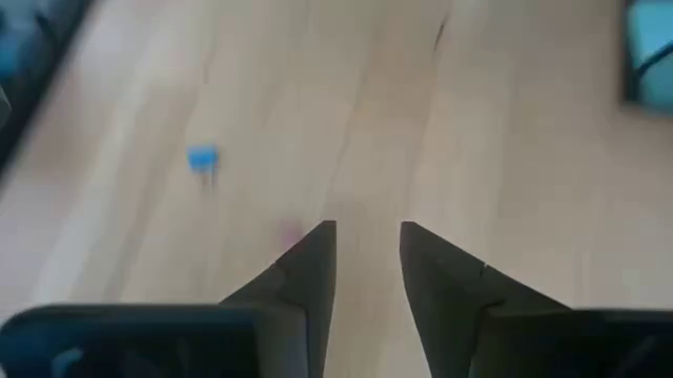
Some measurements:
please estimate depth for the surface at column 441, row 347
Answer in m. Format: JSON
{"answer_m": 0.077}
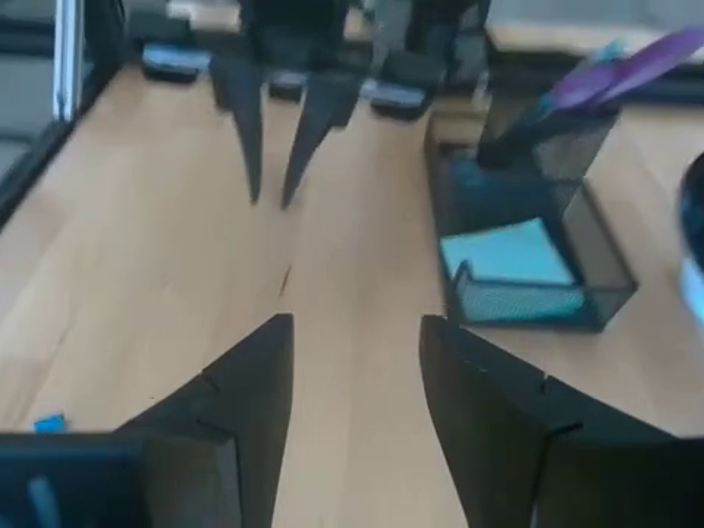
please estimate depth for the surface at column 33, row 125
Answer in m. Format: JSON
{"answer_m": 0.446}
